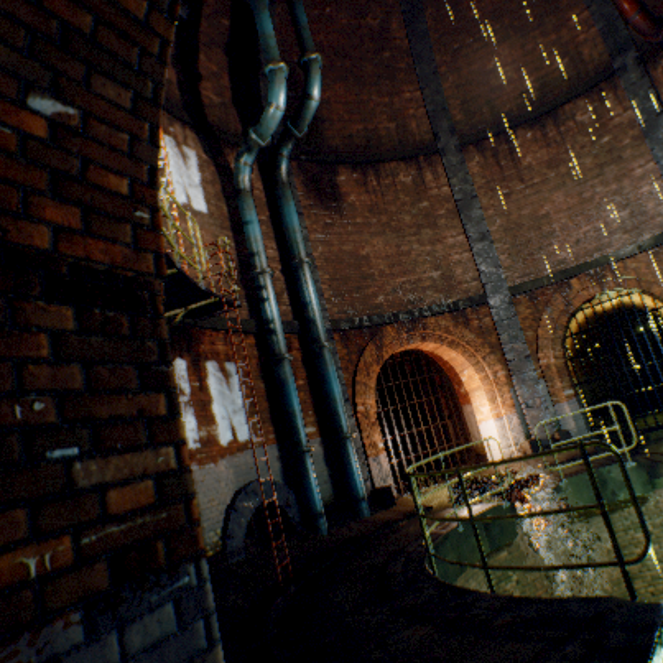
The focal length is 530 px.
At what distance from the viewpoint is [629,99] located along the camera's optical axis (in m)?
13.2

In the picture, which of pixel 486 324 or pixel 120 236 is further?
pixel 486 324

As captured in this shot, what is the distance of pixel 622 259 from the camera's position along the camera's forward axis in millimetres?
13470

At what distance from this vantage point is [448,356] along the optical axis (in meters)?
15.0

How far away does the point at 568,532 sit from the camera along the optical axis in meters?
10.4

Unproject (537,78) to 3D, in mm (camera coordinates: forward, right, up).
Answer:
(14996, 6261, 7702)

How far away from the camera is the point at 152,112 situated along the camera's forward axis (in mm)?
2110

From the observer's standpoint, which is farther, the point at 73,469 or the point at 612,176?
the point at 612,176

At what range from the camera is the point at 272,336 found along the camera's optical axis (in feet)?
38.3

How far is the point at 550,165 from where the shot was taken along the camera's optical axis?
48.3ft

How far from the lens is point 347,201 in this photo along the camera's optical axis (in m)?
15.0

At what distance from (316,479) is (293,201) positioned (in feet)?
22.3

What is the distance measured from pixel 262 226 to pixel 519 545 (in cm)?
921

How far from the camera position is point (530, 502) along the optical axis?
10935mm

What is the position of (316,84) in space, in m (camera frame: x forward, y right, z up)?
(12.29, -0.30, 5.81)

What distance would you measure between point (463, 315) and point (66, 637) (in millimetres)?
14068

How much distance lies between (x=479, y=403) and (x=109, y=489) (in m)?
13.9

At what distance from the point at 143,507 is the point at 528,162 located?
15.8 m

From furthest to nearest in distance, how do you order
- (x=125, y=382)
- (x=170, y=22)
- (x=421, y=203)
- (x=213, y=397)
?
(x=421, y=203), (x=213, y=397), (x=170, y=22), (x=125, y=382)

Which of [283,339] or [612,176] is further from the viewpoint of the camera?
[612,176]

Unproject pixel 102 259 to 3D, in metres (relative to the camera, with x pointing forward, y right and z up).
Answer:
(1.87, -0.75, 0.25)

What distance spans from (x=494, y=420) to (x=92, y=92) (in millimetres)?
13698

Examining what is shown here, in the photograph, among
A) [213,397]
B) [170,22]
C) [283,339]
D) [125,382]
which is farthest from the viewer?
[283,339]
